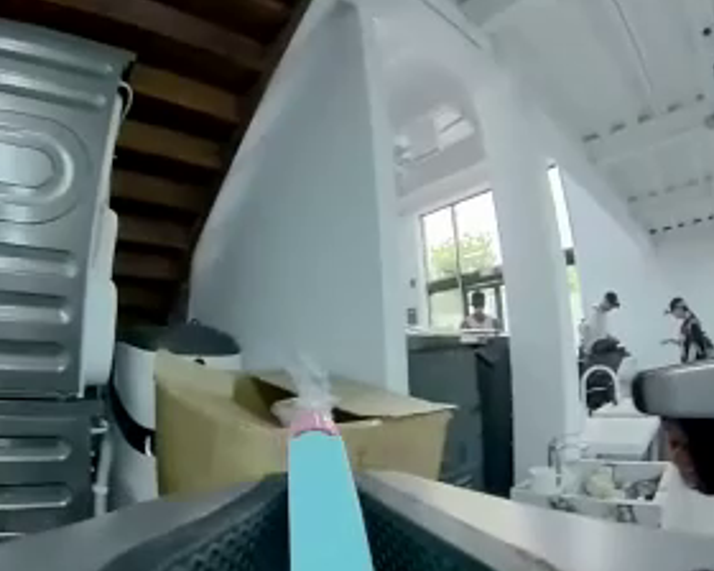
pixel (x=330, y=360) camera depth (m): 1.34
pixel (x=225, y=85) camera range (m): 1.67
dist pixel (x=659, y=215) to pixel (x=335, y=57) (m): 5.36
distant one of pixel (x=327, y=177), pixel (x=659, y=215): pixel (x=659, y=215)
